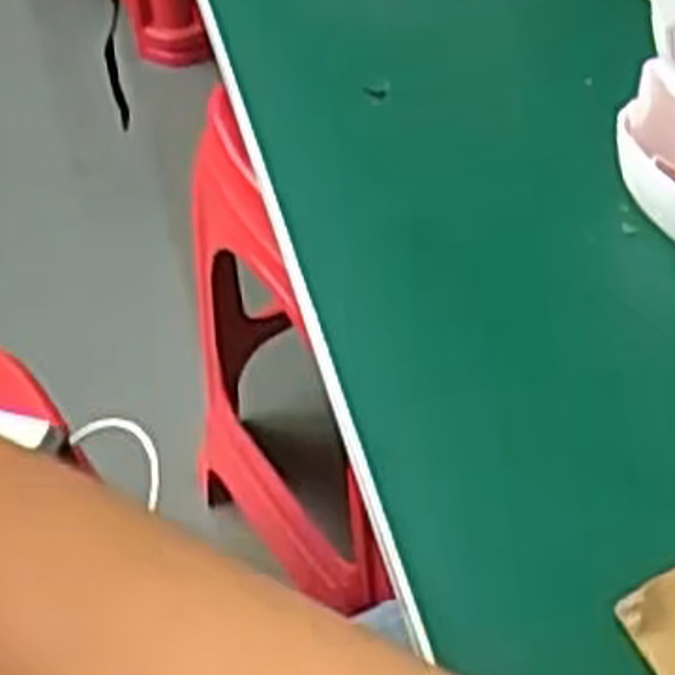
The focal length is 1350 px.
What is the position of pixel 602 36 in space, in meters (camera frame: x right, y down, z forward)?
(0.089, -0.100, 0.440)

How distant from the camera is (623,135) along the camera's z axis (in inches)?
15.54

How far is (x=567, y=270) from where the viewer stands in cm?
41.2

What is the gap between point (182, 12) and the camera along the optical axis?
147.4 cm

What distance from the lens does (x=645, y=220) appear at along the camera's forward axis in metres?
0.401

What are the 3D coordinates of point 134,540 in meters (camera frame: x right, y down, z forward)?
(-0.040, 0.040, 0.284)

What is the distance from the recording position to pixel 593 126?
0.429 meters

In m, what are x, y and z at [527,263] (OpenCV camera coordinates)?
(0.060, -0.023, 0.423)

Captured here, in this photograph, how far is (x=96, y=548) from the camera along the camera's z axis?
0.921 ft

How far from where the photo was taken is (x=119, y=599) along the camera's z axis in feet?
0.886

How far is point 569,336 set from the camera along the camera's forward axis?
403 mm

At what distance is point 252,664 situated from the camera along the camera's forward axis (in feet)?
0.850
